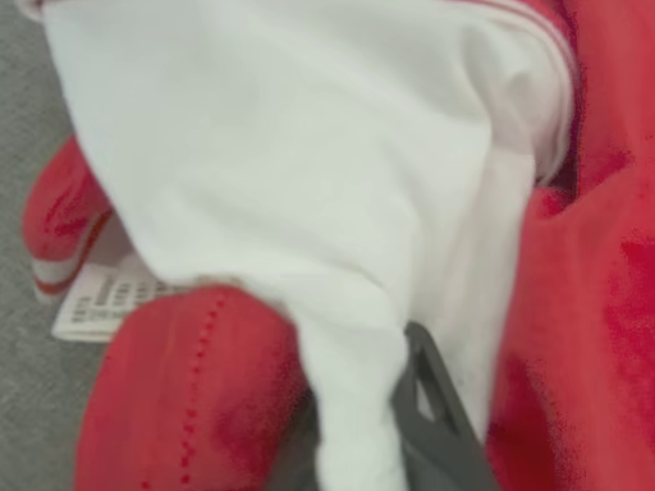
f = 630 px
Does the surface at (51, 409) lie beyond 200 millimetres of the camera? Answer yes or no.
No.
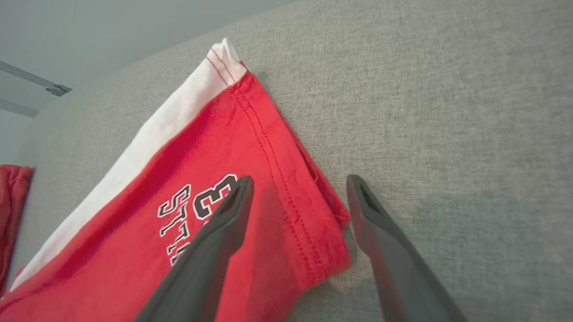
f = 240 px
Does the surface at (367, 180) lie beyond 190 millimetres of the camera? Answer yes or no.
No.
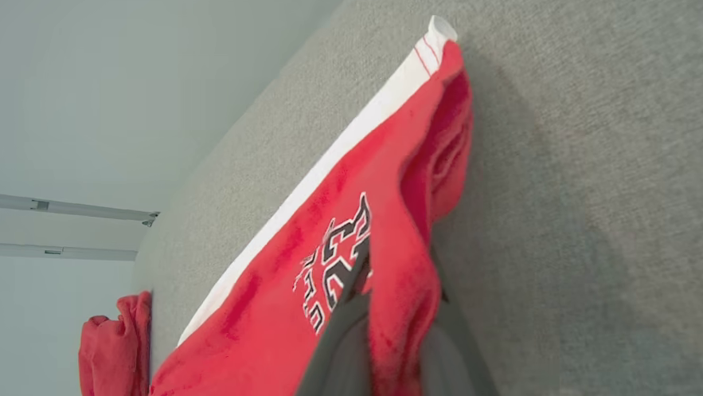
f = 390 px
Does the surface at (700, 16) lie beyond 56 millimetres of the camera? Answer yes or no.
Yes.
